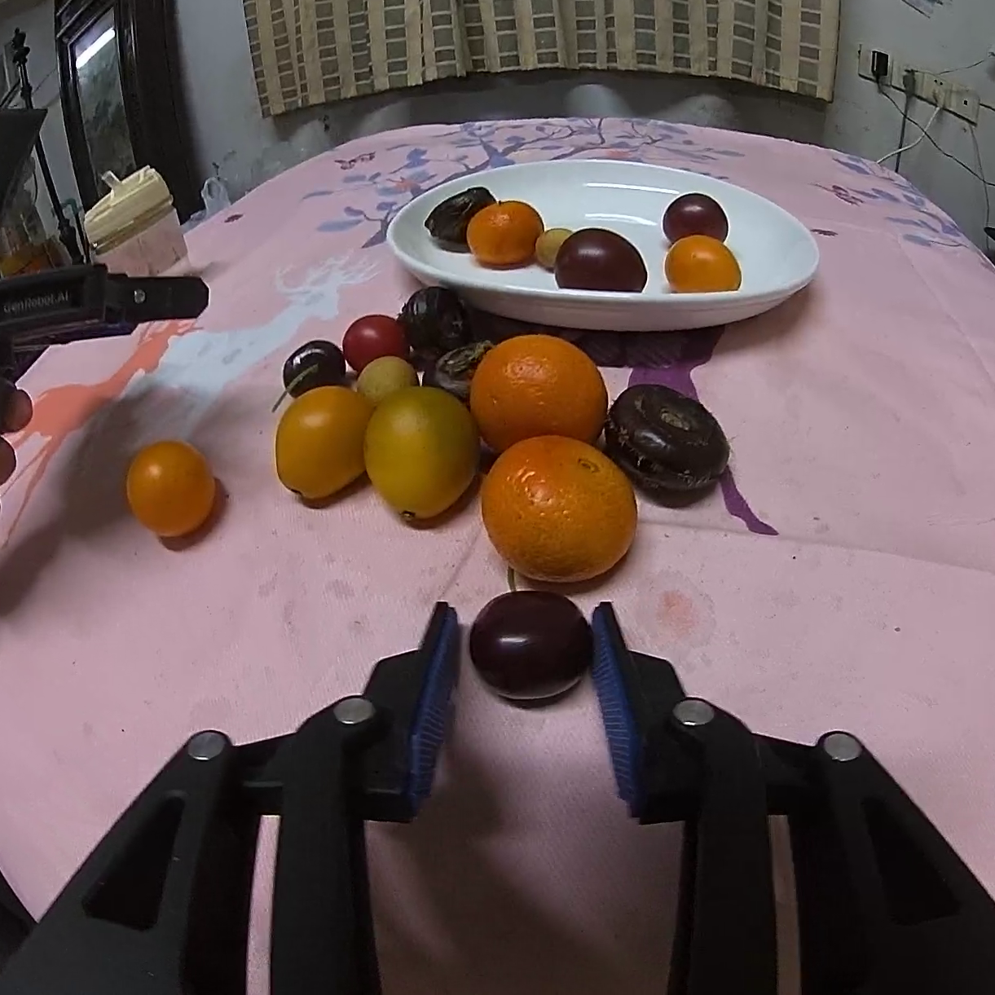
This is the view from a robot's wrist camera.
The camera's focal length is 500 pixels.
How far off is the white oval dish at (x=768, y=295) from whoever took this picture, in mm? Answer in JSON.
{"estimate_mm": 188}
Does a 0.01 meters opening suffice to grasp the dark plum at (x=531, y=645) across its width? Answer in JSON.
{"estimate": false}
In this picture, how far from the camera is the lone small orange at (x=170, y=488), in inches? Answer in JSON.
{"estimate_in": 6}
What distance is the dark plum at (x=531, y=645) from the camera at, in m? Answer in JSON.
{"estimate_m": 0.11}
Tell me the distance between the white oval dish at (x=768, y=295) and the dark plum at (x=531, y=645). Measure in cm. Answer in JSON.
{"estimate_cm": 18}
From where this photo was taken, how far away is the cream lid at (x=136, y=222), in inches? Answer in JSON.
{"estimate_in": 10}
